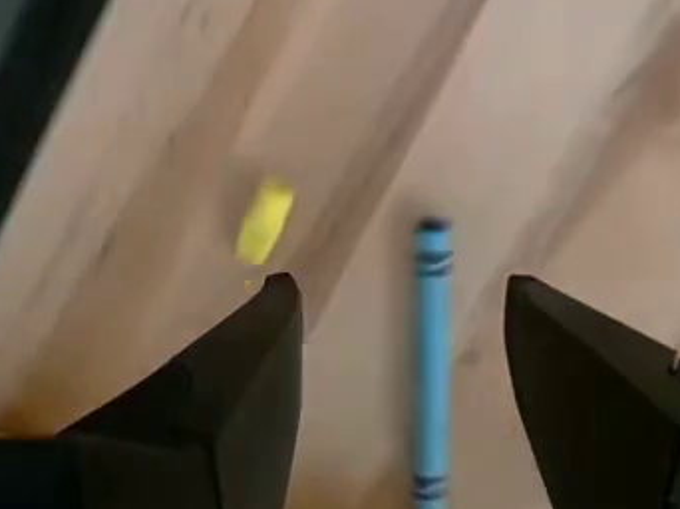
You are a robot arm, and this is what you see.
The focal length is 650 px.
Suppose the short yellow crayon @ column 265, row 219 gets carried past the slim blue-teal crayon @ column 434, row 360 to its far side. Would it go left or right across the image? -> Right
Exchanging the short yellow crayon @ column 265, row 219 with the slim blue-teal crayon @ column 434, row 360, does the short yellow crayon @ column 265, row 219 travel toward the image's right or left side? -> Right
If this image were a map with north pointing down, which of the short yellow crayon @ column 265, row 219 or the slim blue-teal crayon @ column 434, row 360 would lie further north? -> The slim blue-teal crayon
